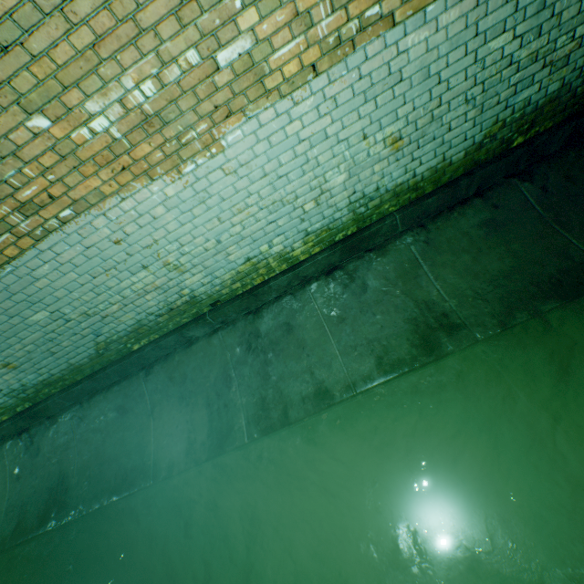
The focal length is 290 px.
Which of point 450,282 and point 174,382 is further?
point 174,382

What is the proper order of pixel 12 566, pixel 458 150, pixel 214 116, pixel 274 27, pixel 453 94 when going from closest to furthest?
pixel 274 27 < pixel 214 116 < pixel 453 94 < pixel 458 150 < pixel 12 566

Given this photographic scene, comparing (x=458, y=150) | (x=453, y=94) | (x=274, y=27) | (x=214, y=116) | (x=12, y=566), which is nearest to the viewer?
(x=274, y=27)

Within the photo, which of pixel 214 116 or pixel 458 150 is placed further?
pixel 458 150

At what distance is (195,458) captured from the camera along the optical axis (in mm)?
3211

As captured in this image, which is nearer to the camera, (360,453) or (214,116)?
(214,116)

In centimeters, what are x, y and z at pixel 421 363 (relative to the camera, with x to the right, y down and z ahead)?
(123, 68, 278)

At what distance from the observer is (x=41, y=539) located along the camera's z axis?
361 centimetres

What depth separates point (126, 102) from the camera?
2029 millimetres

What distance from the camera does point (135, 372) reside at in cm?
394

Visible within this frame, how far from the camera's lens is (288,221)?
3.05 metres

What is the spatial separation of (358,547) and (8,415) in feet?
16.2

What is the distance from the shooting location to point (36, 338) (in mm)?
3330

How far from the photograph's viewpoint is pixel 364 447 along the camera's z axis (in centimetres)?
268

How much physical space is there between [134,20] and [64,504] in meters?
5.00

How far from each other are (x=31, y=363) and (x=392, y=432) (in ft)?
13.9

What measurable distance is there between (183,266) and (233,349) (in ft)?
3.85

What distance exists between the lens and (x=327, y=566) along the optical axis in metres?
2.31

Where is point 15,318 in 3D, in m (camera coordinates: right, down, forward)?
(-2.91, 0.28, 3.08)

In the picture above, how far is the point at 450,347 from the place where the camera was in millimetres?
2750

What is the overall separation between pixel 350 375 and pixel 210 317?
1808mm

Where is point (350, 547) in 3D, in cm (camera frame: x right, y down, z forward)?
(47, 203, 231)

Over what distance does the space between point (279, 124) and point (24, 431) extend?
17.8 feet
